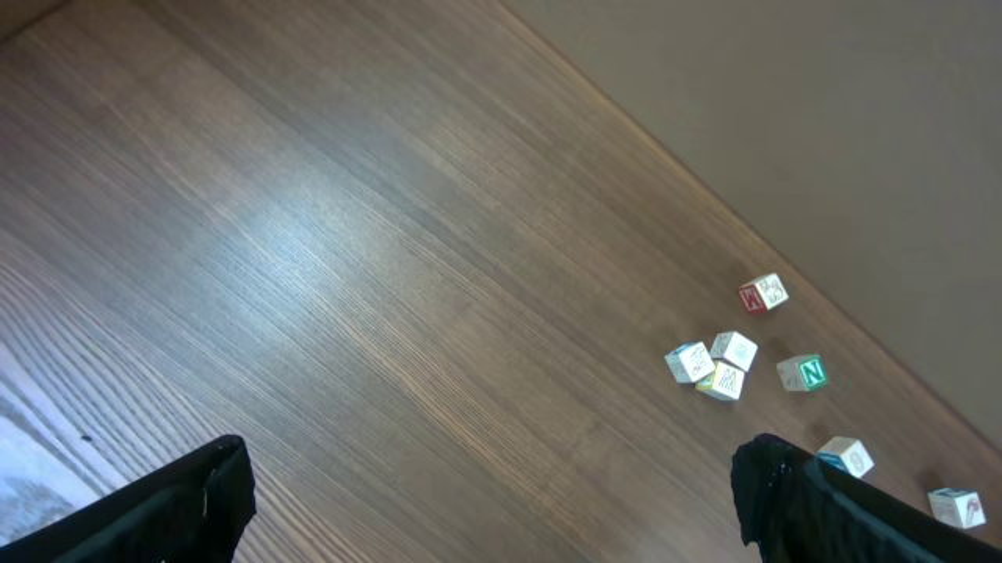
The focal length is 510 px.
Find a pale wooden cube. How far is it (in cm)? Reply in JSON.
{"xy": [843, 452], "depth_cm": 50.6}
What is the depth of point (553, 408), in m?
0.48
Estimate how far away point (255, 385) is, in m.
0.43
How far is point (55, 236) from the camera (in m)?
0.43
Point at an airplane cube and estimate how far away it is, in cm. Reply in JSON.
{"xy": [691, 362], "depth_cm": 49.2}
